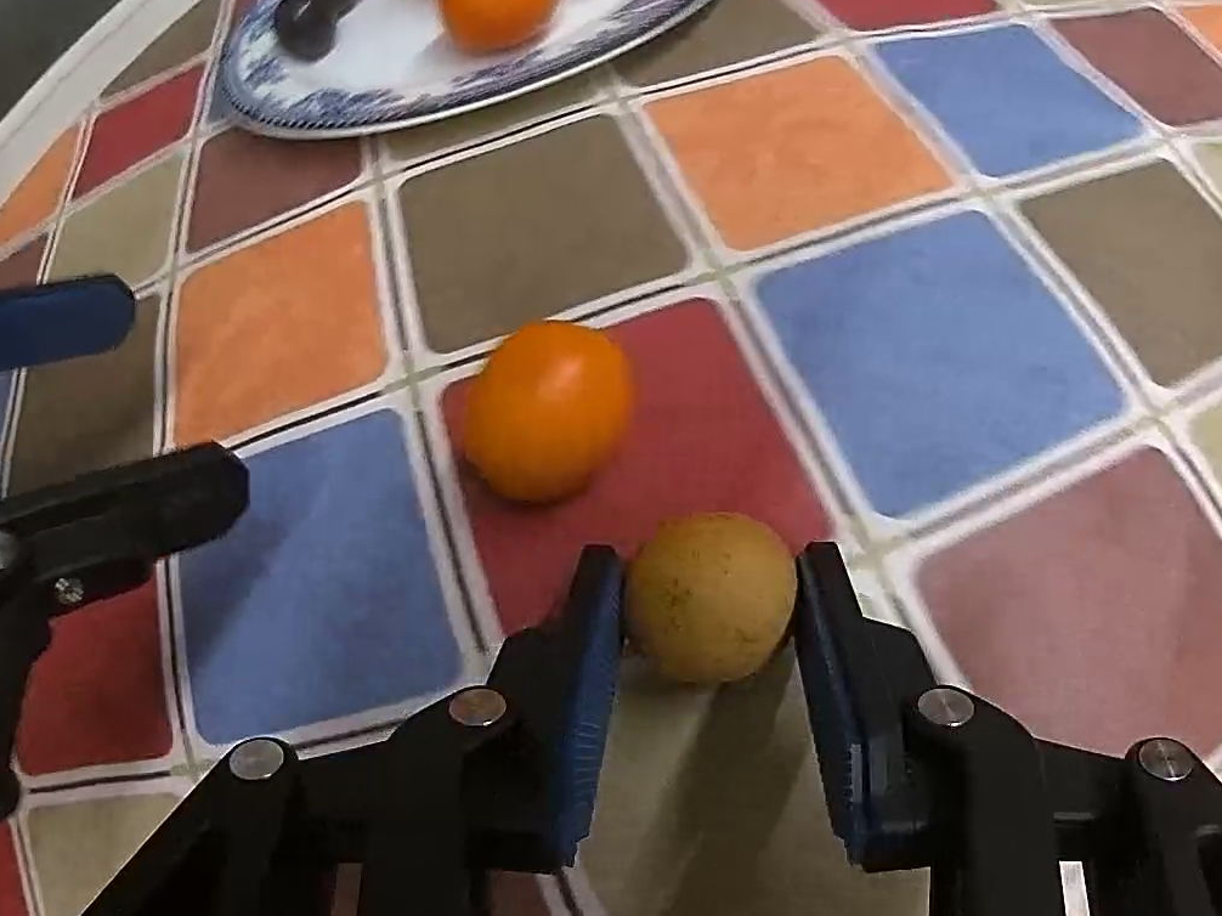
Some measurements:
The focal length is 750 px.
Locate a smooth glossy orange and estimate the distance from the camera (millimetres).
(549, 411), 129 mm
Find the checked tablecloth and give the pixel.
(942, 307)
